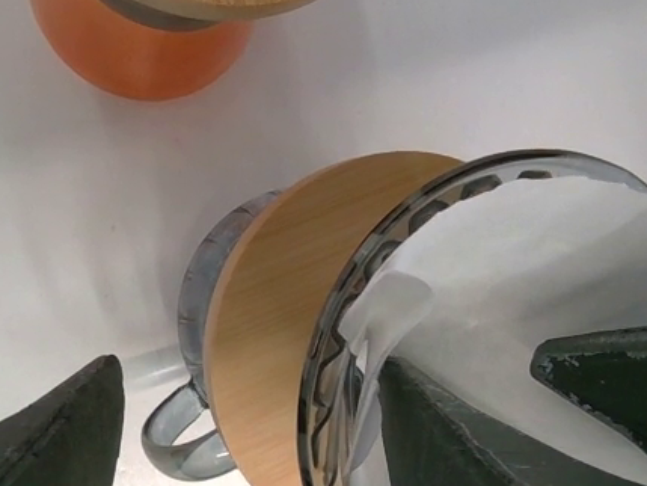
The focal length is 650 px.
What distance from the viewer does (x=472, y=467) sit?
3.37 inches

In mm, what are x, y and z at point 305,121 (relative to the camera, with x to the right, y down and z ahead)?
(-9, -54, 295)

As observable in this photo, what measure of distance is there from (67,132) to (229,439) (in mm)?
148

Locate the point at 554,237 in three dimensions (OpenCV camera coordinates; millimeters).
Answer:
(48, -1, 141)

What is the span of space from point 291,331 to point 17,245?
0.135 meters

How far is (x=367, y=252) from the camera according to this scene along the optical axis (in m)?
0.133

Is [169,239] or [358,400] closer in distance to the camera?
[358,400]

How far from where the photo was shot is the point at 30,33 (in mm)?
250

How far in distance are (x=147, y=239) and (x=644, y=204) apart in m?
0.191

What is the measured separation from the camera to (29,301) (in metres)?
0.253

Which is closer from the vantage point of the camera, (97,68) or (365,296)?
(365,296)

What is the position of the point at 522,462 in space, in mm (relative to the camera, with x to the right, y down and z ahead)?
(26, 29, 86)

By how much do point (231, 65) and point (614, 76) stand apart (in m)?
0.203

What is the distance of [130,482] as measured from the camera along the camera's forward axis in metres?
0.270

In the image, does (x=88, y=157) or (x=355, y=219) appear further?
(x=88, y=157)

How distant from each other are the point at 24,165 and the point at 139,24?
8.7 cm

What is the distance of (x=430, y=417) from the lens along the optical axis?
0.107 meters

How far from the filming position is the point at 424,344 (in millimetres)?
142

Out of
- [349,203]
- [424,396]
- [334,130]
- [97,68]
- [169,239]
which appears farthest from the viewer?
[334,130]

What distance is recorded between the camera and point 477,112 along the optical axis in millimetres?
328

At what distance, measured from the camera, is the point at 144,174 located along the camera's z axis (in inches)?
10.59

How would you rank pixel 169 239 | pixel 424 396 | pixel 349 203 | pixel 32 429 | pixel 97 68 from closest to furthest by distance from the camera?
pixel 32 429 → pixel 424 396 → pixel 349 203 → pixel 97 68 → pixel 169 239

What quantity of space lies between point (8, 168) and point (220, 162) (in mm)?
87
